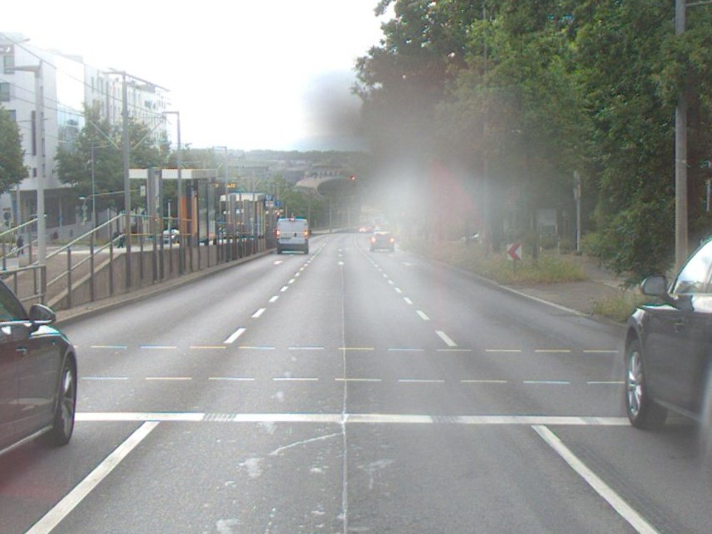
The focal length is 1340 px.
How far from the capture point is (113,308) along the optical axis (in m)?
27.1

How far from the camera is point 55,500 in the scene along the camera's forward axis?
788 centimetres

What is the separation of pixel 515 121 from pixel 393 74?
9.47m

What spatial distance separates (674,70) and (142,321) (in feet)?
33.3

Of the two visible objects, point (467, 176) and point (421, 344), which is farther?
point (467, 176)

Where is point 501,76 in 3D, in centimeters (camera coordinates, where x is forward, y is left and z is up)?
(4405, -479, 597)

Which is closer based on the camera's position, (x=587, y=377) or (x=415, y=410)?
(x=415, y=410)

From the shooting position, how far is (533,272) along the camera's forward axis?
1708 inches

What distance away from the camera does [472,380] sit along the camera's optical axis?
1488 cm

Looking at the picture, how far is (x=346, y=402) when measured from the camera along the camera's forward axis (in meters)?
12.7

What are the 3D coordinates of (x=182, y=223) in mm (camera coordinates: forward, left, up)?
(47589, 6146, 1491)

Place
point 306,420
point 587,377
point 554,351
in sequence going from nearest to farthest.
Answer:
point 306,420 → point 587,377 → point 554,351

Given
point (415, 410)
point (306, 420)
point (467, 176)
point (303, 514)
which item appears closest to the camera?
point (303, 514)

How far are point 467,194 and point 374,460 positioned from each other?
46.5m

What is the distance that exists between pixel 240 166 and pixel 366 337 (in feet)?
164

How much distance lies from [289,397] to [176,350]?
563 centimetres

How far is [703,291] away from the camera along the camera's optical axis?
411 inches

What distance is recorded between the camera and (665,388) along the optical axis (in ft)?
34.4

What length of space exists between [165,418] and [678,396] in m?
4.32

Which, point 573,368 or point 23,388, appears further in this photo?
point 573,368

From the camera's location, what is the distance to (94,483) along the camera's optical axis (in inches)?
330

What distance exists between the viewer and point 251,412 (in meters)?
12.0

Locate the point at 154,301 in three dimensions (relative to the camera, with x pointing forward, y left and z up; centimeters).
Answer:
(3133, 472, -76)
